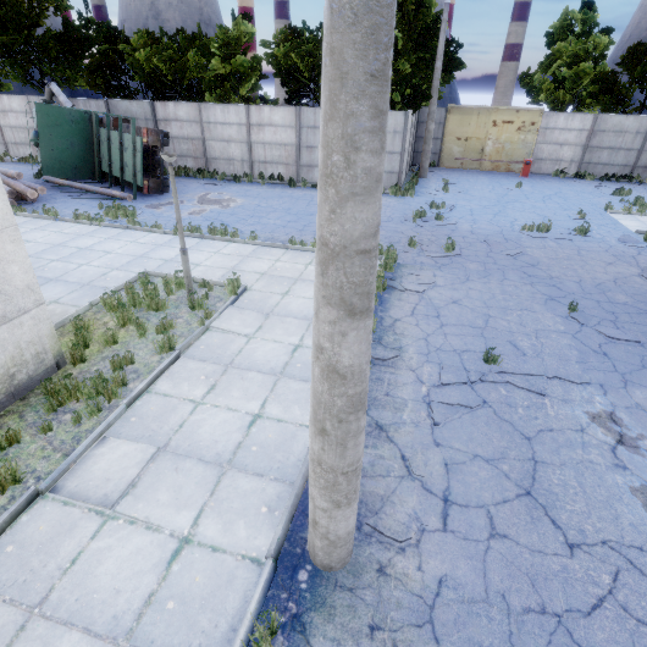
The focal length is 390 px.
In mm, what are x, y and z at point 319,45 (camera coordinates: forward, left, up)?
(22522, 253, 16727)

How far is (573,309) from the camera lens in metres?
9.24

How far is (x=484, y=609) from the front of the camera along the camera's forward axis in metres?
4.06

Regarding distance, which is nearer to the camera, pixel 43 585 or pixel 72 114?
pixel 43 585

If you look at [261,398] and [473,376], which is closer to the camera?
[261,398]

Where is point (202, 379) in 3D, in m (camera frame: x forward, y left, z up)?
(6.95, 2.13, -0.95)

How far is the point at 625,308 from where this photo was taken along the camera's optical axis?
955 centimetres

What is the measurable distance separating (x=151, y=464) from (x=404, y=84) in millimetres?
22055

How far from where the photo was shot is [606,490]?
5.24 m

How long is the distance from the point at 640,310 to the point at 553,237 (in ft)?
17.7

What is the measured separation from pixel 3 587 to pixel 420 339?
276 inches

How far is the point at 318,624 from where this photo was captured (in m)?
3.94

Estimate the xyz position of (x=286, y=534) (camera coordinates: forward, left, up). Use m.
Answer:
(4.63, 0.42, -2.40)

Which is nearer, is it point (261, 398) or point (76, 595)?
point (76, 595)

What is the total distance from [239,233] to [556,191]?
58.6 feet

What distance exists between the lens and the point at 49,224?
14008mm

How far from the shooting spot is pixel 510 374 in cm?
720

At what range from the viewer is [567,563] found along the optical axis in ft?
14.6

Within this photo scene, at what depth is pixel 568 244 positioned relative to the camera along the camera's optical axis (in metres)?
13.5

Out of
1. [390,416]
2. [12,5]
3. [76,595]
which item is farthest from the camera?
[12,5]

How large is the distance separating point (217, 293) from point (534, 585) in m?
8.10

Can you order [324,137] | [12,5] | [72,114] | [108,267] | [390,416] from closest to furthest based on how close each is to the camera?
[324,137], [390,416], [108,267], [72,114], [12,5]

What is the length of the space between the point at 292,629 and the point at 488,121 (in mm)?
28354
